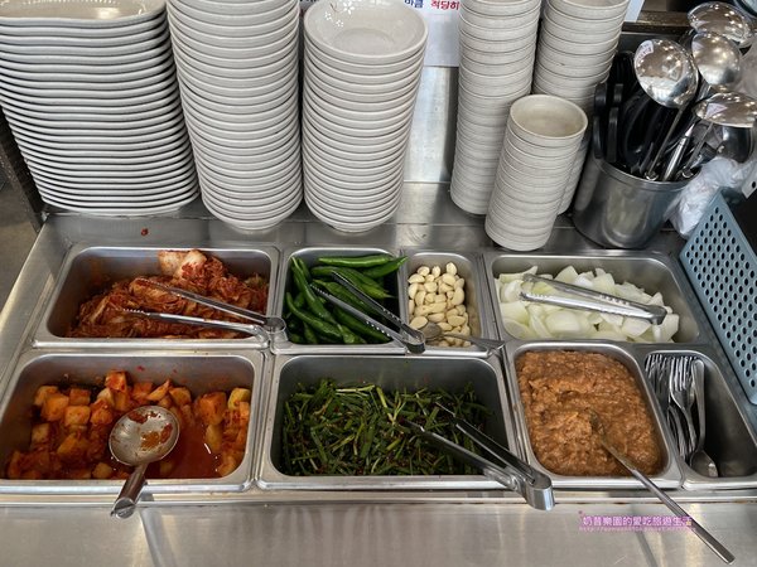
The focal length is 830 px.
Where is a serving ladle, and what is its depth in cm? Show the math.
Pixel: (665, 83)
Opposite edges: (656, 178), (665, 39)
Apparent size = √((665 − 656)² + (178 − 39)²) = 139 px
True size ≈ 17.0 cm
Distance from the camera = focal length × true size / apparent size = 830 × 17.0 / 139 = 101.5 cm
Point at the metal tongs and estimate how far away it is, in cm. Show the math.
Pixel: (241, 313)
Opposite edges: (126, 310), (285, 329)
Apparent size = √((285 − 126)² + (329 − 310)²) = 160 px
True size ≈ 20.5 cm
Distance from the camera = focal length × true size / apparent size = 830 × 20.5 / 160 = 106.3 cm
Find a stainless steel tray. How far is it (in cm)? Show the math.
Pixel: (390, 382)
Opposite edges: (266, 422), (504, 397)
Apparent size = √((504 − 266)² + (422 − 397)²) = 239 px
True size ≈ 30.8 cm
Distance from the camera = focal length × true size / apparent size = 830 × 30.8 / 239 = 107.0 cm
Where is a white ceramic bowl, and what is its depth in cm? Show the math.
Pixel: (234, 52)
Opposite edges: (173, 39), (290, 44)
Apparent size = √((290 − 173)² + (44 − 39)²) = 117 px
True size ≈ 13.5 cm
Distance from the camera = focal length × true size / apparent size = 830 × 13.5 / 117 = 95.8 cm
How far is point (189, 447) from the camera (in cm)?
103.5
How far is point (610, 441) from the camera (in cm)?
100.1
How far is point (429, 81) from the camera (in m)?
1.211
